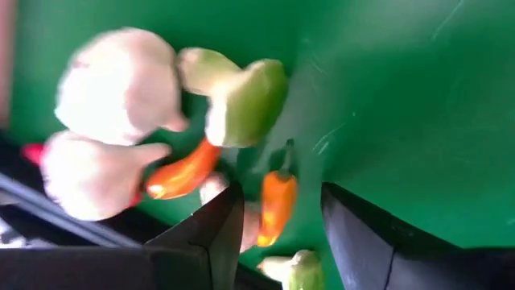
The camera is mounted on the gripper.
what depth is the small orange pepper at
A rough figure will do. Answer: About 4 inches.
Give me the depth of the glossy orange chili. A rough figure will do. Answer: About 4 inches.
